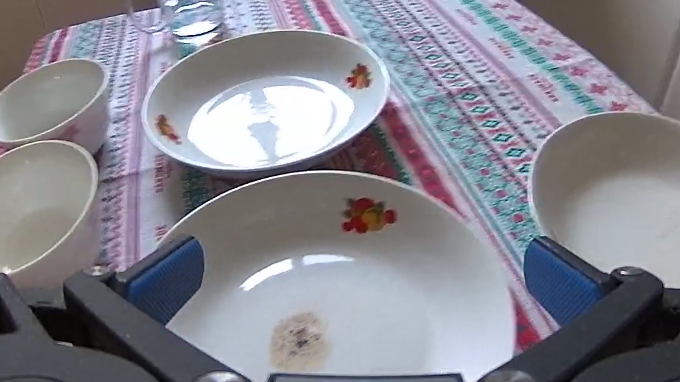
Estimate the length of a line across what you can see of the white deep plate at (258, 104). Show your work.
Real size ≈ 17.9 cm
Edge pixels: (143, 128), (388, 77)
Size in pixels = √((388 − 143)² + (128 − 77)²) = 250 px
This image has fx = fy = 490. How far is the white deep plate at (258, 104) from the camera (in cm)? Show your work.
Distance = focal length × real size / size in pixels = 490 × 17.9 / 250 = 35.1 cm
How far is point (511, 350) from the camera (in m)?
0.186
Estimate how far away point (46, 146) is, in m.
0.270
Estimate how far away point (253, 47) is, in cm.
41.8
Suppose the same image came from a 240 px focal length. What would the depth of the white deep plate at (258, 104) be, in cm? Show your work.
Distance = focal length × real size / size in pixels = 240 × 17.9 / 250 = 17.2 cm
